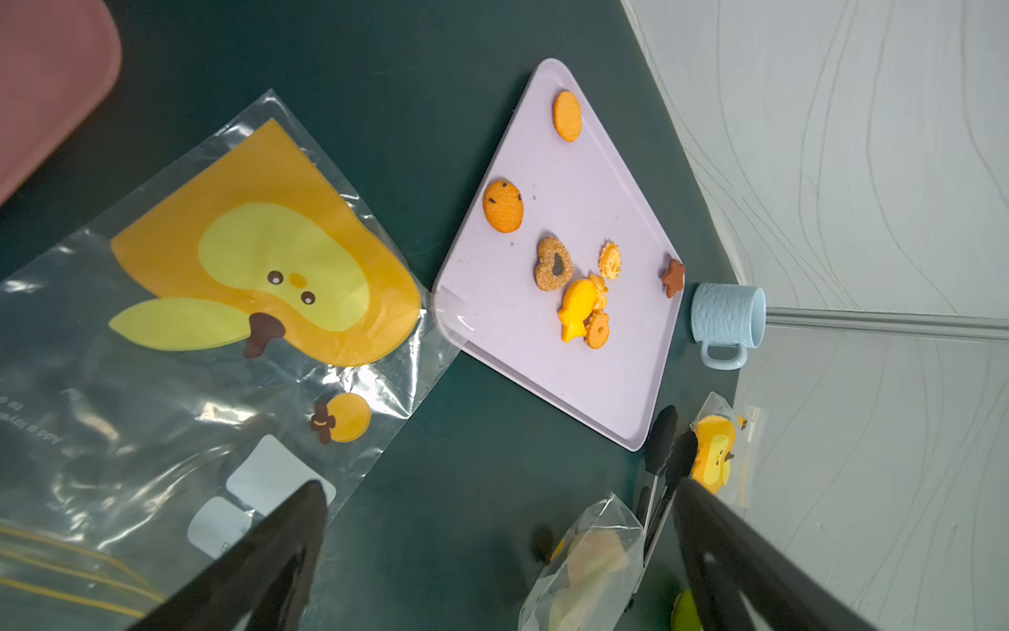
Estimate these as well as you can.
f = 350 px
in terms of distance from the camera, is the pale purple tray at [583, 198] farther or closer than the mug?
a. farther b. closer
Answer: b
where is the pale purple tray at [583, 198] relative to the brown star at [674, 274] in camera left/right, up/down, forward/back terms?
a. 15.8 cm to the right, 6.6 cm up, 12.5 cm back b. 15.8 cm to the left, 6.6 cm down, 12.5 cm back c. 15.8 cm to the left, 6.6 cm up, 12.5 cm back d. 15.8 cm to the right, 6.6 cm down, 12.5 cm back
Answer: c
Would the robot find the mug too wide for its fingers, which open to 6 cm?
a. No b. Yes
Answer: b
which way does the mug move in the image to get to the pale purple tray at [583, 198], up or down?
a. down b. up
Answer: b
